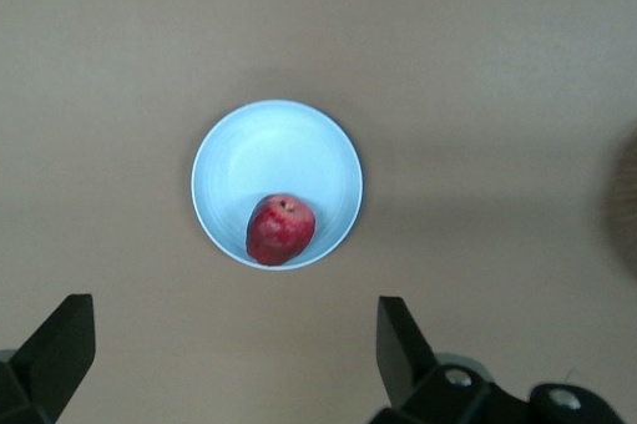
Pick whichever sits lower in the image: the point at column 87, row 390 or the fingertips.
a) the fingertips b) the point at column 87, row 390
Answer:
b)
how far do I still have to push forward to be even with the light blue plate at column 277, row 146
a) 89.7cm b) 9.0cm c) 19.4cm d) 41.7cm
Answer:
d)
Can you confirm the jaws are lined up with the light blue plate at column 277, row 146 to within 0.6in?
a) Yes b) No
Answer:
b)
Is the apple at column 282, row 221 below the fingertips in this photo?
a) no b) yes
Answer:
a)
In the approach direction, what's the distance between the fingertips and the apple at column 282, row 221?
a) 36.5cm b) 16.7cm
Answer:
a)
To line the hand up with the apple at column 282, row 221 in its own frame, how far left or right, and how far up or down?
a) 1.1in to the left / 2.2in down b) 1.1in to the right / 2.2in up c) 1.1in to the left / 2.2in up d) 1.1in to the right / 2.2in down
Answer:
d)
